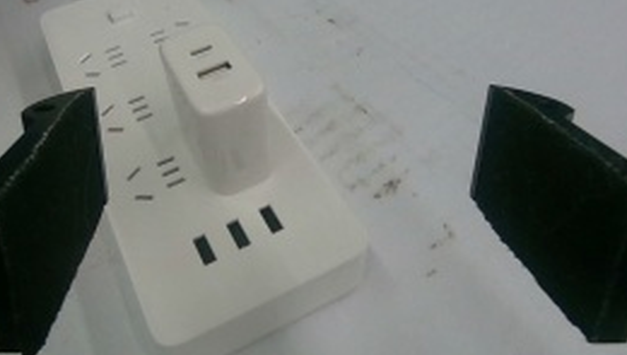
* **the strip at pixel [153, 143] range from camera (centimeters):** 22
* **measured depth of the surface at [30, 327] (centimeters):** 8
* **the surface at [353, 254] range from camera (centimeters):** 20
